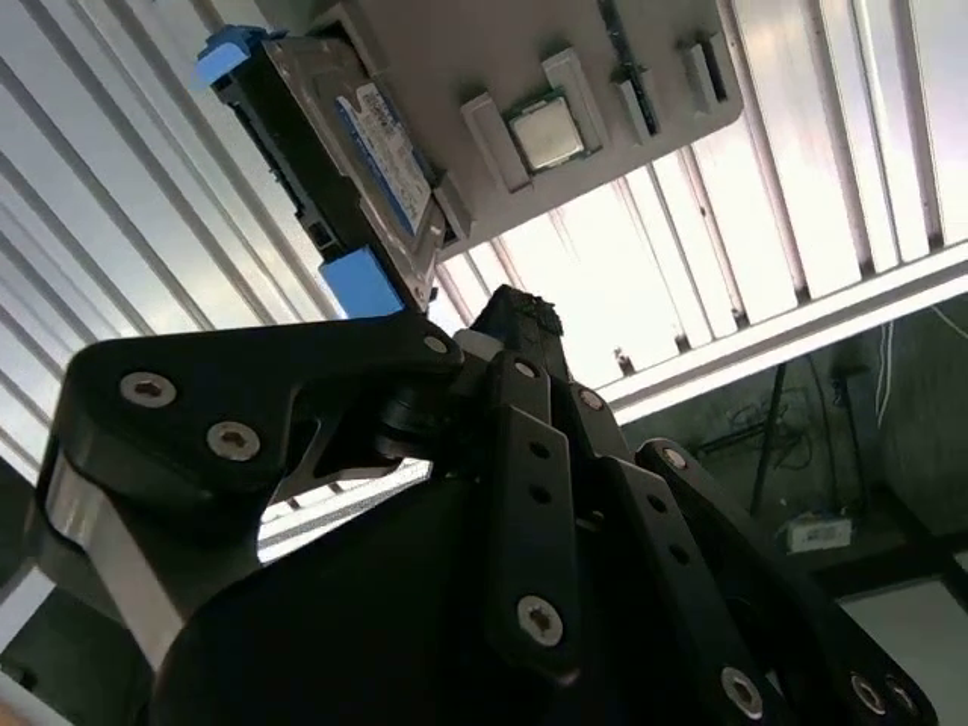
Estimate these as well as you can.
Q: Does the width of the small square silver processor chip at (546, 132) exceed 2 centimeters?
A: yes
